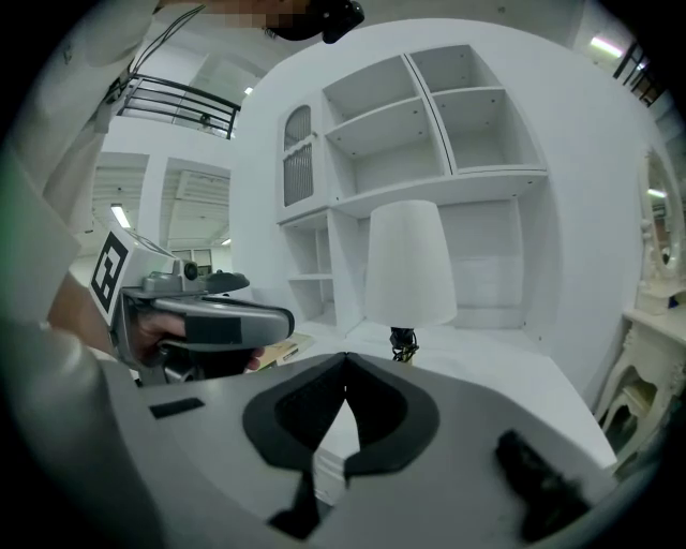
Of the pair point (426, 228) and point (255, 245), the one farther out is point (255, 245).
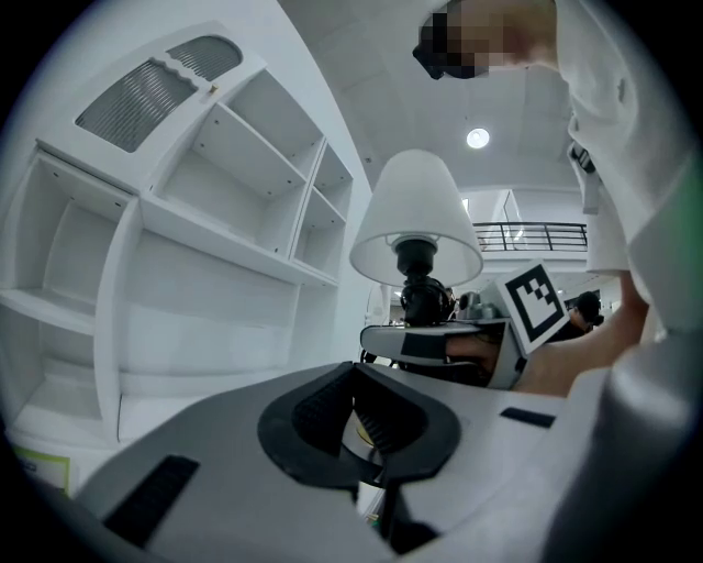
Of the pair point (453, 346) and point (482, 219), the one farther out is point (482, 219).
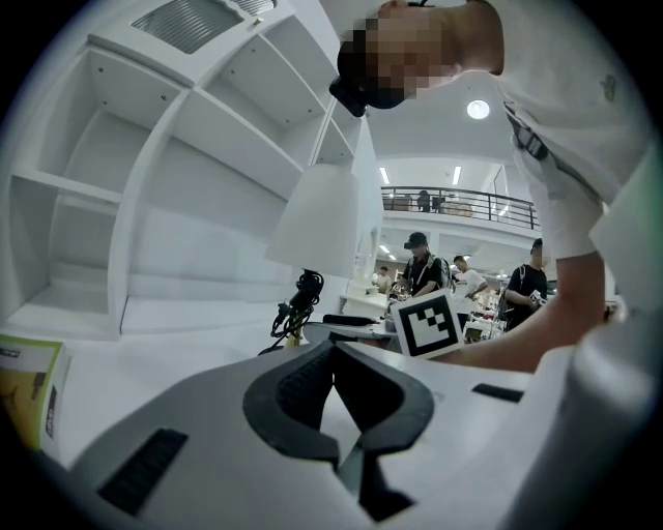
Of the pair point (274, 367) and point (239, 156), the one farther out is point (239, 156).
